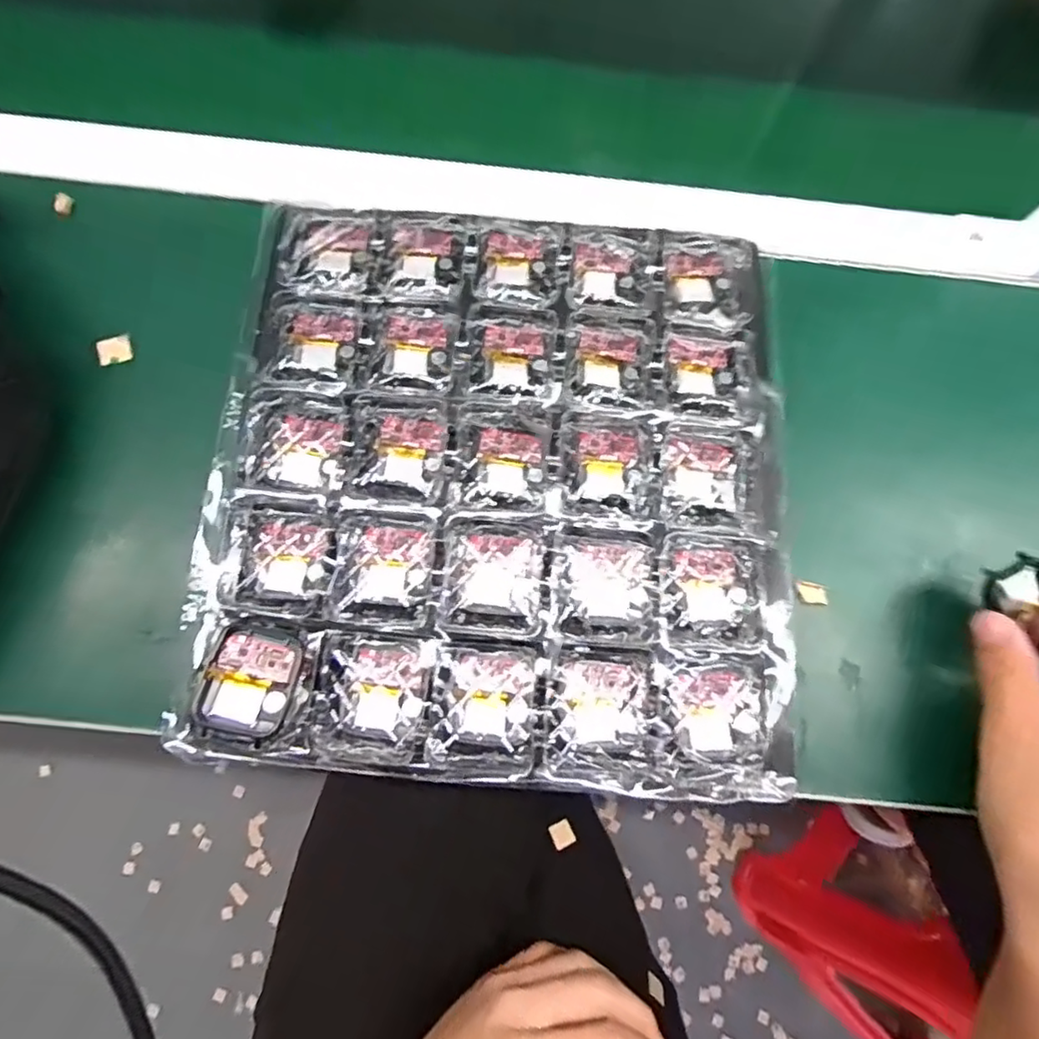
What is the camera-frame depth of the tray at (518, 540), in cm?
30.1
